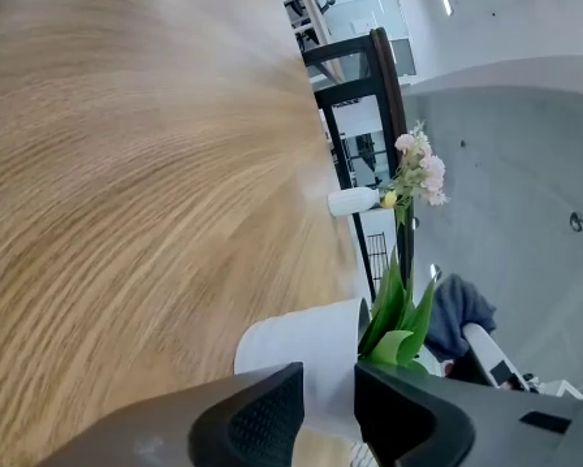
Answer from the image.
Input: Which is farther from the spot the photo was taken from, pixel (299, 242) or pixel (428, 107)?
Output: Pixel (428, 107) is the more distant one.
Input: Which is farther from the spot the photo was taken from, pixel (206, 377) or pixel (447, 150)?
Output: Pixel (447, 150) is the more distant one.
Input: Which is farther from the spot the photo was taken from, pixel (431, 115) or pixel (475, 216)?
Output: Pixel (431, 115) is the more distant one.
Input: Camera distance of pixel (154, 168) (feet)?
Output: It's about 0.3ft away.
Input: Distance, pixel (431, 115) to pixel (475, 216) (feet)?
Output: That's roughly 10.2ft.
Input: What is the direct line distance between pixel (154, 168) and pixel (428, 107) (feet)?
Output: About 22.2ft.
